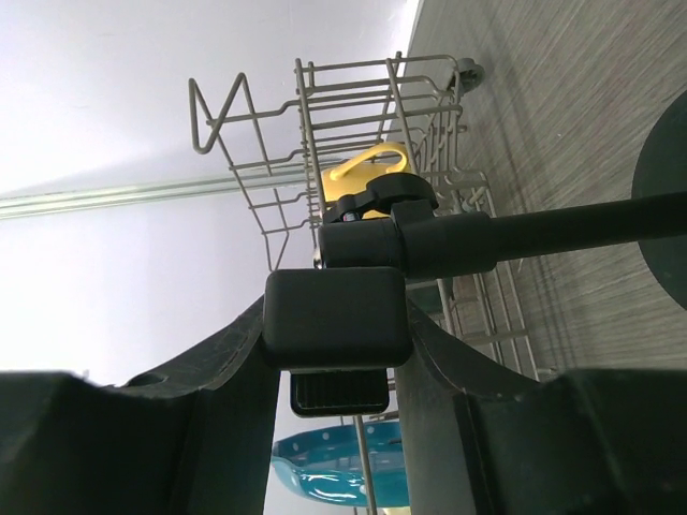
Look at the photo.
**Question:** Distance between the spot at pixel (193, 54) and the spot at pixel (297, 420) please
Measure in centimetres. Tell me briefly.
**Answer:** The spot at pixel (193, 54) and the spot at pixel (297, 420) are 62.0 cm apart.

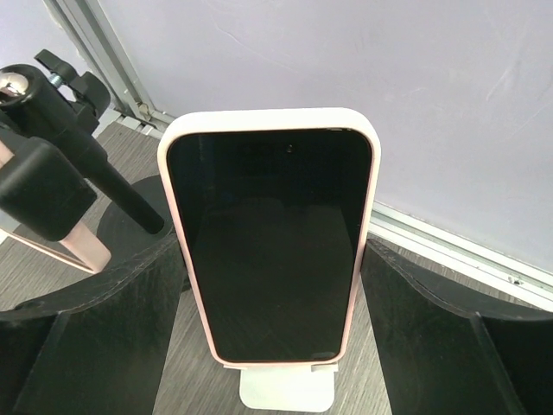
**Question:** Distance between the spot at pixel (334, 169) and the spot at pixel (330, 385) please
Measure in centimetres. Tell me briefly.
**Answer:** The spot at pixel (334, 169) and the spot at pixel (330, 385) are 18.3 cm apart.

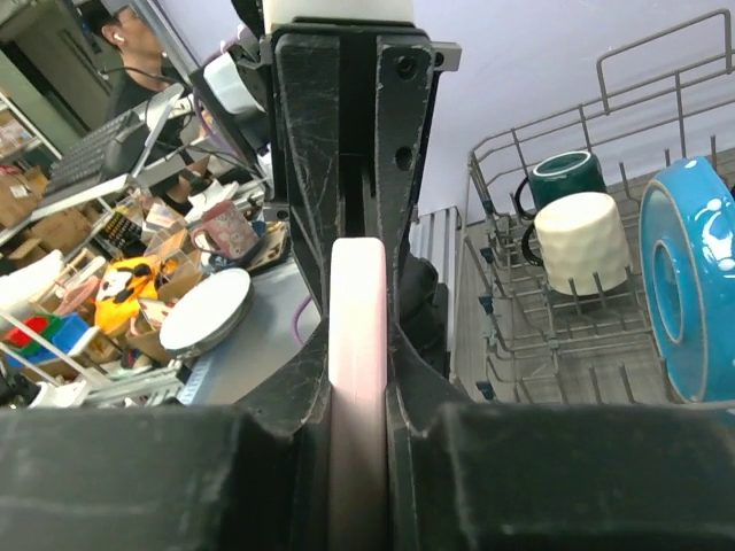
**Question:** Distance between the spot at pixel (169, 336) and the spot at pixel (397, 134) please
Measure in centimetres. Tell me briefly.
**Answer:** The spot at pixel (169, 336) and the spot at pixel (397, 134) are 79.1 cm apart.

